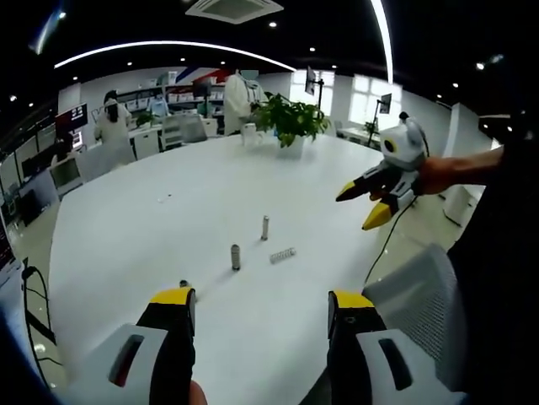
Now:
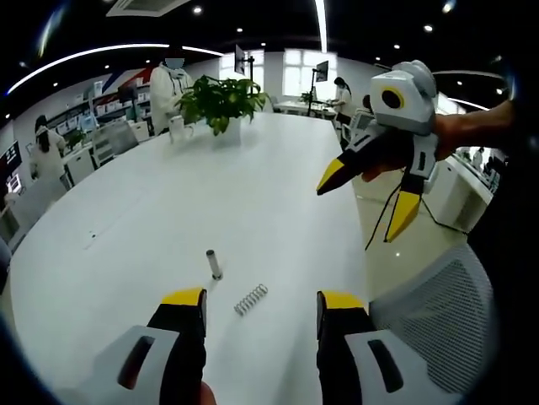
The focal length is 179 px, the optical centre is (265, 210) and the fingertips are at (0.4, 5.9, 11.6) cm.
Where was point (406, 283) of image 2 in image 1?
[391, 274]
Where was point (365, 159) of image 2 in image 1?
[372, 184]
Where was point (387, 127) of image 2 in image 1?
[389, 164]
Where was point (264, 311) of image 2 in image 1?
[289, 264]
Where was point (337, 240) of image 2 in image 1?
[354, 239]
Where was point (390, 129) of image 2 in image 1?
[391, 166]
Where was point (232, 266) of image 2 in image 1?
[276, 234]
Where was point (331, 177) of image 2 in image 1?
[345, 192]
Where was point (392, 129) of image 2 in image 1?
[392, 166]
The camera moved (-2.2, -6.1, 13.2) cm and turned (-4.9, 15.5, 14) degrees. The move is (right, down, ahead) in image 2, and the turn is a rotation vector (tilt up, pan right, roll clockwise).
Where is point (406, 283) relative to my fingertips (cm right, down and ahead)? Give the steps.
Match in image 1: (391, 274)
Lens distortion: too large to triangulate
Depth by eye ≈ 17.0 cm
Right of the camera ≈ 19.1 cm
Down from the camera ≈ 9.8 cm
Offset = (right, down, depth) - fingertips = (19.1, 9.8, 17.0) - (0.4, 5.9, 11.6) = (18.7, 3.9, 5.4) cm
If I closed now, would that point be between the fingertips? no
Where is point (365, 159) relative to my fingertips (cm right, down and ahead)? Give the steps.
Match in image 1: (372, 184)
Lens distortion: too large to triangulate
Depth by eye ≈ 18.7 cm
Right of the camera ≈ 12.3 cm
Down from the camera ≈ -6.3 cm
Offset = (right, down, depth) - fingertips = (12.3, -6.3, 18.7) - (0.4, 5.9, 11.6) = (11.9, -12.2, 7.1) cm
If I closed now, would that point be between the fingertips? no
